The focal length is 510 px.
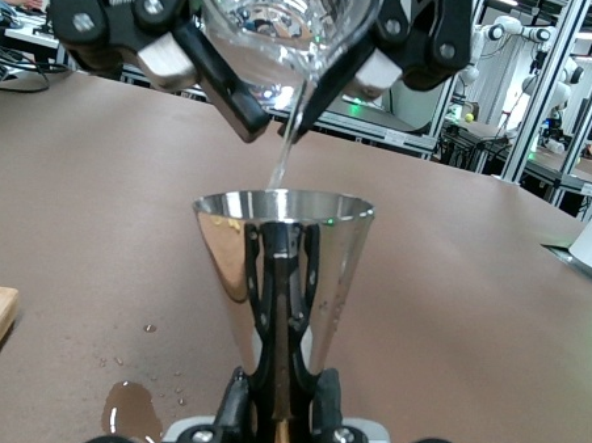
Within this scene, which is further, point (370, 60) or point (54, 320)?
point (54, 320)

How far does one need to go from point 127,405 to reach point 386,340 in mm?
205

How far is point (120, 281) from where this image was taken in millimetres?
379

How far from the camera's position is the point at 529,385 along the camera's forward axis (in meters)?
0.386

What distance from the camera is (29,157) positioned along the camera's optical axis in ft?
1.900

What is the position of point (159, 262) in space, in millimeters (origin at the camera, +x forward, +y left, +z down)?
(422, 111, 34)

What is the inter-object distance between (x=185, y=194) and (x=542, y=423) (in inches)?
16.86

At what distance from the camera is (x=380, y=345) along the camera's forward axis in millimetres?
387

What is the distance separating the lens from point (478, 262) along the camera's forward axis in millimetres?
642

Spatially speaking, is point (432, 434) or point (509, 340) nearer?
point (432, 434)

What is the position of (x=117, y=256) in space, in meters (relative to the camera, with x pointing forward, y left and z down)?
(0.416, 0.144, 0.028)

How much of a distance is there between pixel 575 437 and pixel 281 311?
0.317 metres

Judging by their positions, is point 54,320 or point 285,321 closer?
point 285,321

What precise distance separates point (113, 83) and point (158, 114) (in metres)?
0.311

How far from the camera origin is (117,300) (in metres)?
0.354

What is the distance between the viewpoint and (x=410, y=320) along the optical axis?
43.9 centimetres

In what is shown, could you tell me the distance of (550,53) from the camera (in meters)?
1.305
